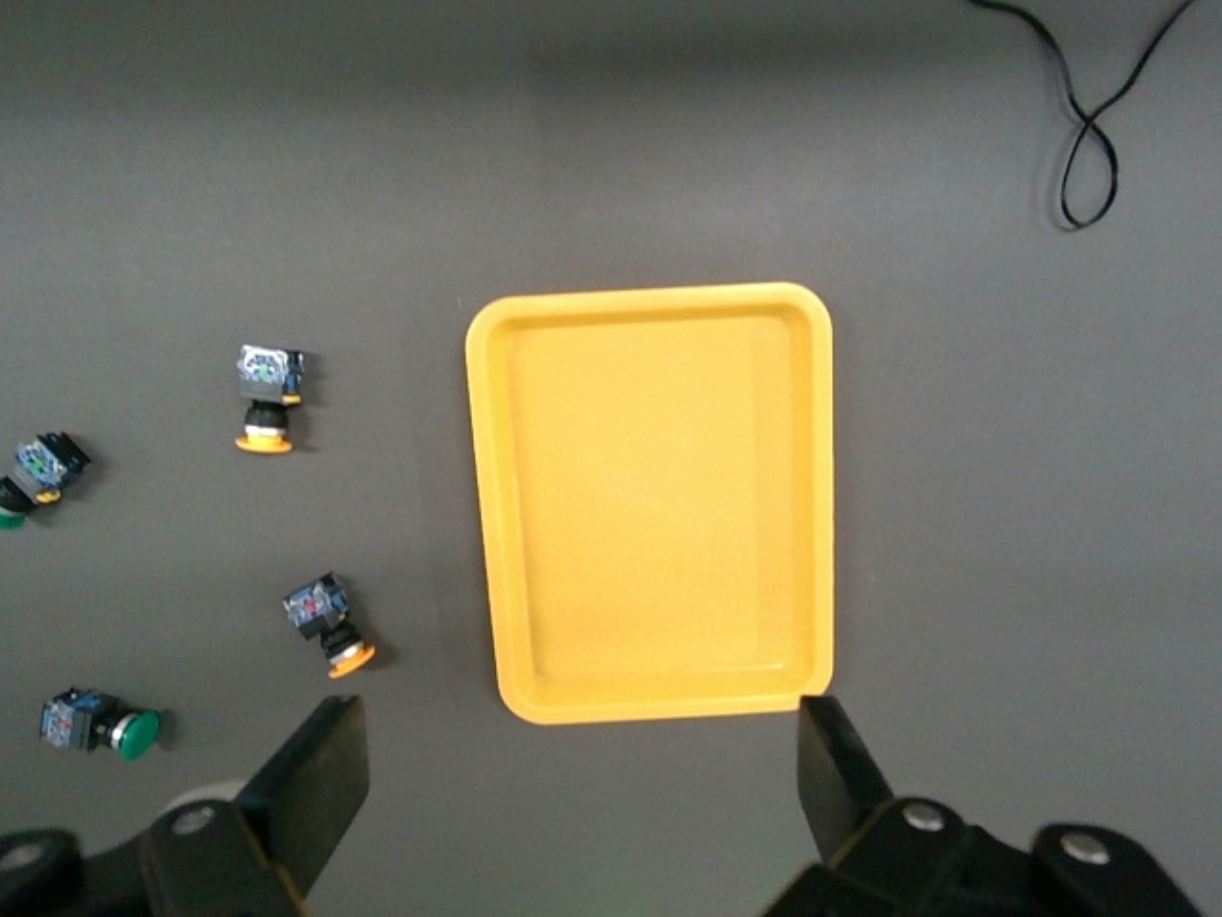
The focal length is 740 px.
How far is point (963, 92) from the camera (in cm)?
53.0
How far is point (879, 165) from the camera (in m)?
0.539
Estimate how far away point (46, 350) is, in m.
0.570
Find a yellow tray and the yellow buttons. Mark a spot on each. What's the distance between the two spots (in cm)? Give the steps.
Yellow tray: pixel (653, 503), depth ≈ 58.4 cm
Yellow buttons: pixel (268, 400), depth ≈ 54.7 cm
Difference across the image ≈ 29.9 cm
Depth difference = 58.4 - 54.7 = 3.7 cm
Distance = sqrt(difference across the image^2 + depth difference^2) = sqrt(29.9^2 + 3.7^2) = 30.1 cm
